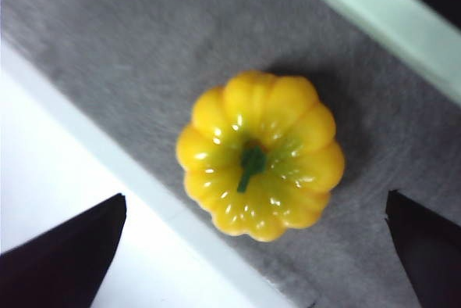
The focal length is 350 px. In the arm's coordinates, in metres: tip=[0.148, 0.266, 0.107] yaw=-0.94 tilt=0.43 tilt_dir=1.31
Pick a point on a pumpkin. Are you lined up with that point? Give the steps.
Pumpkin: at (259, 154)
Spot straight below the gripper: (283, 179)
Offset right in the picture: about -0.011 m
Offset up in the picture: about 0.012 m
Picture right, in the arm's axes = (cos(yaw), sin(yaw)) = (cos(-0.94), sin(-0.94)) = (0.590, -0.808)
Picture up, in the arm's axes = (-sin(yaw), cos(yaw)) = (0.808, 0.590)
Move = offset right * picture right + offset up * picture up = -0.011 * (0.590, -0.808) + 0.012 * (0.808, 0.590) = (0.003, 0.016) m
New position = tip + move = (0.148, 0.266) + (0.003, 0.016) = (0.151, 0.282) m
Length of the move = sqrt(0.003^2 + 0.016^2) = 0.016 m
Lined up (within 0.02 m)? 0.016 < 0.02, so yes
